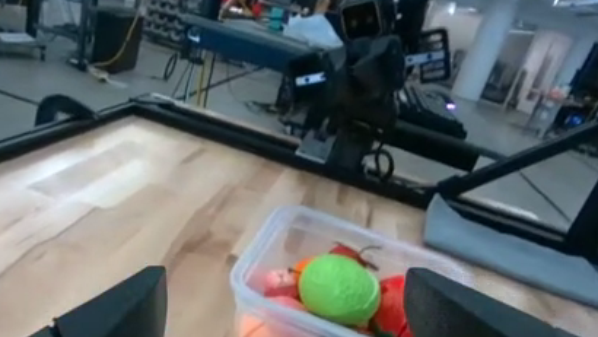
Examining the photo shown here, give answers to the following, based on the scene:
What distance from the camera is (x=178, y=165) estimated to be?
0.567 metres

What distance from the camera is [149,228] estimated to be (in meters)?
0.427

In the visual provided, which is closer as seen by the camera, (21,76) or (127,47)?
(21,76)

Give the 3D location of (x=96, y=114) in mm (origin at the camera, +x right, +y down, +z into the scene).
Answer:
(-280, -75, 633)

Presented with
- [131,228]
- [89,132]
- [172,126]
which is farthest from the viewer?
[172,126]

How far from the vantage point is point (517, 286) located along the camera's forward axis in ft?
1.971

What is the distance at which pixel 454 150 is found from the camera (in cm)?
81.1

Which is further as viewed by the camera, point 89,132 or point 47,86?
point 47,86

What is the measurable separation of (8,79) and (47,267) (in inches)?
125.91

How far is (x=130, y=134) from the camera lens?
0.615 metres

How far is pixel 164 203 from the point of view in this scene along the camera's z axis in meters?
0.476

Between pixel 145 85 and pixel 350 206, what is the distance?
3.254 m

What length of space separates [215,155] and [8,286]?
13.74 inches

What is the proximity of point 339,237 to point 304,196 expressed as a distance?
171 mm

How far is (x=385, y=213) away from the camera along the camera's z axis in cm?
65.0

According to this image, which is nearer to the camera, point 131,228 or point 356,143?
point 131,228

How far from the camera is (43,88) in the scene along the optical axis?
295.1cm

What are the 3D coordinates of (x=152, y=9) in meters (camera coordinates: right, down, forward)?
(-1.121, -1.206, 3.572)

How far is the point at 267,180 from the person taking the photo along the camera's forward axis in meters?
0.607

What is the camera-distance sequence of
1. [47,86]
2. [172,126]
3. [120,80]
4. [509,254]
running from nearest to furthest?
[509,254], [172,126], [47,86], [120,80]

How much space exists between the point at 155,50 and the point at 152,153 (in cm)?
396.4

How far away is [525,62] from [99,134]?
12.427ft

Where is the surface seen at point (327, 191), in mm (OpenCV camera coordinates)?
(36, 32, 646)
